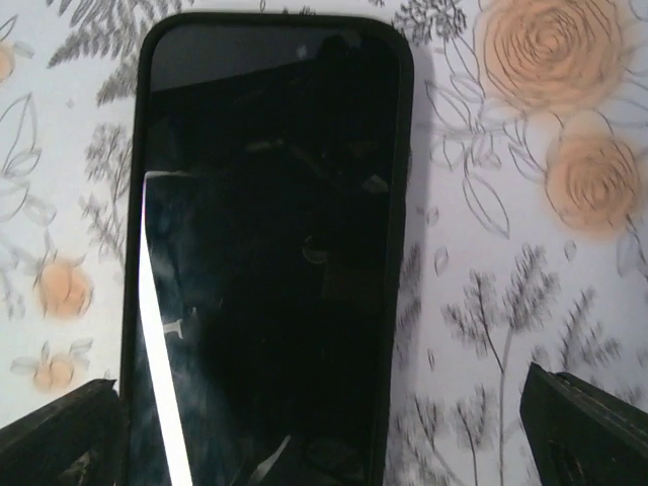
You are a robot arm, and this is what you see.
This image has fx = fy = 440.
The arm's lateral step to align the jaws with the black phone case at <403, 142> is 1.9 cm right.
In the pointing direction, the distance still to close between the jaws and the black phone case at <403, 142> is 5.2 cm.
Pointing the TCP at the black phone case at <403, 142> means moving it in the image up.
